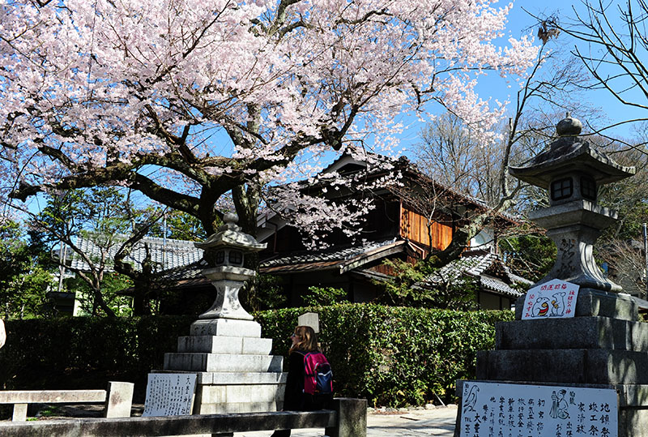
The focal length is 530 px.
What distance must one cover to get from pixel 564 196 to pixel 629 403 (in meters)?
2.25

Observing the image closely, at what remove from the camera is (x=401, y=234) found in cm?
1795

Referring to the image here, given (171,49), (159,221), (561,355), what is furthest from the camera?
(159,221)

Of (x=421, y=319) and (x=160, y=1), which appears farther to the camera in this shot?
(x=421, y=319)

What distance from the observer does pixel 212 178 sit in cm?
1284

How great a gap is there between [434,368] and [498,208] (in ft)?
16.6

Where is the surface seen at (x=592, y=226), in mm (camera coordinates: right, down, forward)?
(2997, 90, 5961)

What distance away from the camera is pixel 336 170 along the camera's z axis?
2002cm

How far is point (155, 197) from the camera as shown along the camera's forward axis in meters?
13.1

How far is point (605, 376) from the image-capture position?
4.99 m

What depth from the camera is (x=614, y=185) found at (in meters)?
28.8

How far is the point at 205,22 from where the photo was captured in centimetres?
915

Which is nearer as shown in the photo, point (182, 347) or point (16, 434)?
point (16, 434)

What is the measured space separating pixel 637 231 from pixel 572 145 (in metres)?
27.9

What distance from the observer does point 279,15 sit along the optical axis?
14312 mm

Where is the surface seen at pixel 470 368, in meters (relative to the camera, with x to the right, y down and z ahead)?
(3.60, 3.69, 13.15)

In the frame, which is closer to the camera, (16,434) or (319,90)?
(16,434)

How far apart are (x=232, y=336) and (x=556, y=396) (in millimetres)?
6278

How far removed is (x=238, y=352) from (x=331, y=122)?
5.47 m

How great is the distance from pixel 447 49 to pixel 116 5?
7262mm

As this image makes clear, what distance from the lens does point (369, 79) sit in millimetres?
11734

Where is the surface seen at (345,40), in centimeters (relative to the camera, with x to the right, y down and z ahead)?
(50, -414, 1246)

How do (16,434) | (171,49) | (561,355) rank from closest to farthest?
1. (16,434)
2. (561,355)
3. (171,49)
